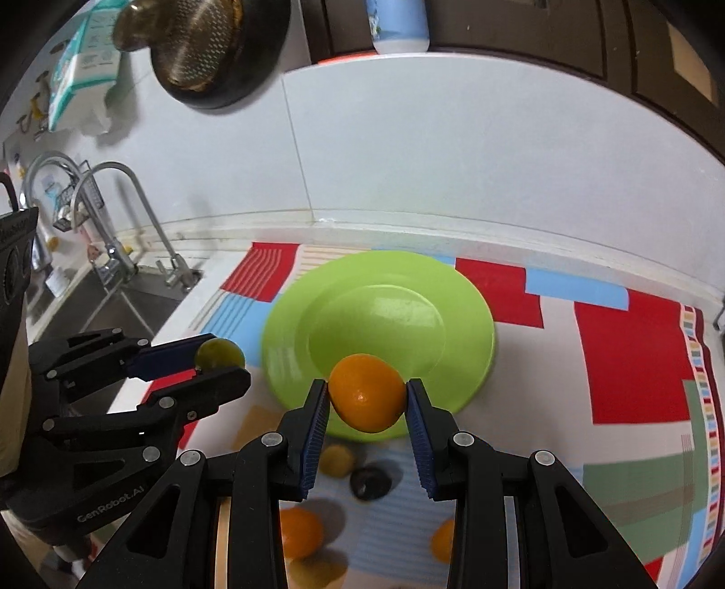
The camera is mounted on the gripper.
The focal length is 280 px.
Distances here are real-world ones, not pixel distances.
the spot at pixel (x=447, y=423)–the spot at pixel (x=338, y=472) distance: 122 millimeters
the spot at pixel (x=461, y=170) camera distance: 249 millimeters
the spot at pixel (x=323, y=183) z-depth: 308 millimeters
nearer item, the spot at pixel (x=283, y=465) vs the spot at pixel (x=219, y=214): the spot at pixel (x=283, y=465)
